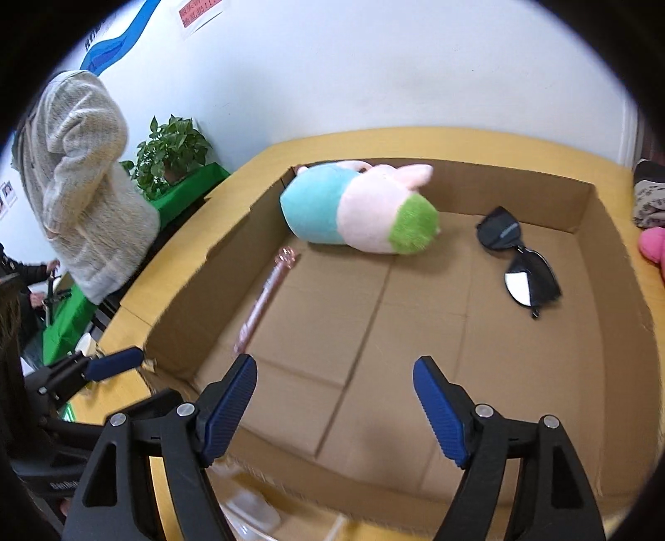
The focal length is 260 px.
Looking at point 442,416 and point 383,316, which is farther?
point 383,316

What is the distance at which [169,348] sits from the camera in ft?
0.835

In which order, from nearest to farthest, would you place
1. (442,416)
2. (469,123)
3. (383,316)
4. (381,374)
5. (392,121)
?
(442,416), (381,374), (383,316), (469,123), (392,121)

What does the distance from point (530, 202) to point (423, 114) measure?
1.718 ft

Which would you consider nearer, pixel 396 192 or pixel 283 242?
pixel 396 192

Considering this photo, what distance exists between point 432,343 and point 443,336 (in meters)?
0.013

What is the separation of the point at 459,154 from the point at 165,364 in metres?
0.657

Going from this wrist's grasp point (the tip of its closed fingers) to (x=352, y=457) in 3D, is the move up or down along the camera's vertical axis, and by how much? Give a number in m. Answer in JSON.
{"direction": "down", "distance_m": 0.099}

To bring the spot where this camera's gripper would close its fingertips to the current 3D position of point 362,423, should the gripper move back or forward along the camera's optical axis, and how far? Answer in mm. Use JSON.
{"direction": "forward", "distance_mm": 60}

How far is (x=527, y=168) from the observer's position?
376mm

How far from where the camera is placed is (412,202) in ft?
0.798

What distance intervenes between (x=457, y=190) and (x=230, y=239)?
0.308 meters

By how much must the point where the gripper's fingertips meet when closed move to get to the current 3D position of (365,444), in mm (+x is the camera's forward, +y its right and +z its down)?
(47, 25, 90)

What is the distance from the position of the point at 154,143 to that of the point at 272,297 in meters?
1.089

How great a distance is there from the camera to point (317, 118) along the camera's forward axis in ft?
2.354

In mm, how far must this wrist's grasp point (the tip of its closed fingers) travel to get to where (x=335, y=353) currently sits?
113

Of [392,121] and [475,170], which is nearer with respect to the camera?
[475,170]

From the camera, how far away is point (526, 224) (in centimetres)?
27.4

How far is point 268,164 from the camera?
0.696m

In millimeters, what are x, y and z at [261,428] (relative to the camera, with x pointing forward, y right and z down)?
(204, -66, 130)

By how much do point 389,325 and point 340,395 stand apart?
0.270ft

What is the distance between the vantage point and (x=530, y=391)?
0.158 m

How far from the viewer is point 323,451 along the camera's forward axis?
0.592 ft

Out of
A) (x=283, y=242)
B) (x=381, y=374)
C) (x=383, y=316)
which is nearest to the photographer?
(x=381, y=374)

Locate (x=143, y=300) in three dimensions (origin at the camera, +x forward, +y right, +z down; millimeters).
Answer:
(412, -383, 26)

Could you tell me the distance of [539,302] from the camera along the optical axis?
0.201 metres

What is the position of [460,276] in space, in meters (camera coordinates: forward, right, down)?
(0.257, 0.140, -0.012)
